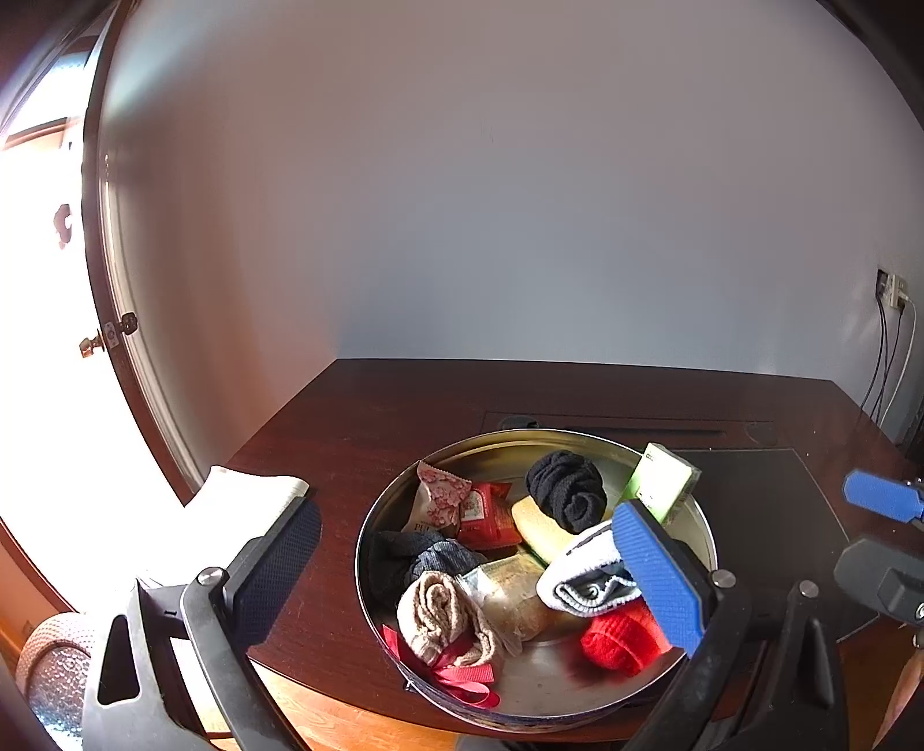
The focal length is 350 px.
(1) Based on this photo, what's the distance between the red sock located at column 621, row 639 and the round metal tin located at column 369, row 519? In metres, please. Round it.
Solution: 0.20 metres
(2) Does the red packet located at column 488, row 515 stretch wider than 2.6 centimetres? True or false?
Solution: True
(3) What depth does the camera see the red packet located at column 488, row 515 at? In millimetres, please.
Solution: 296 millimetres
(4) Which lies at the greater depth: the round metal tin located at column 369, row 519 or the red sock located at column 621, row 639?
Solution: The round metal tin
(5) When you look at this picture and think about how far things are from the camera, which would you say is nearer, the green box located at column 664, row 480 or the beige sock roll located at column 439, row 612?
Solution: The beige sock roll
